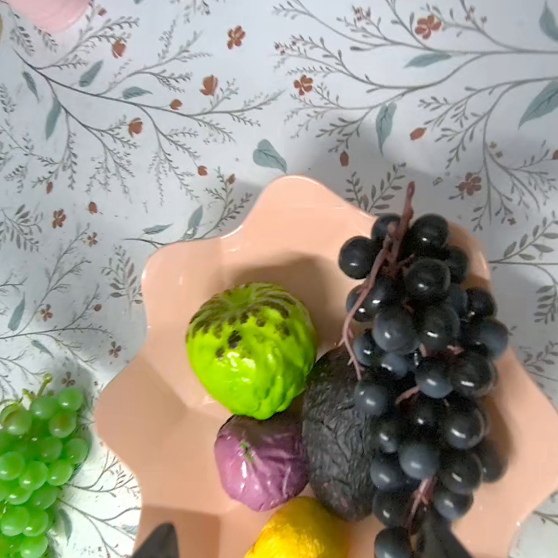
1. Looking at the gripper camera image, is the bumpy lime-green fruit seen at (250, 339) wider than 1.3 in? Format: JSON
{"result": true}
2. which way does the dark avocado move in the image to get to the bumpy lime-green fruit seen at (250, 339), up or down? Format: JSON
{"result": "up"}
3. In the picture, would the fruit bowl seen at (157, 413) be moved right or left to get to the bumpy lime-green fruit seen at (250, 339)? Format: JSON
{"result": "right"}
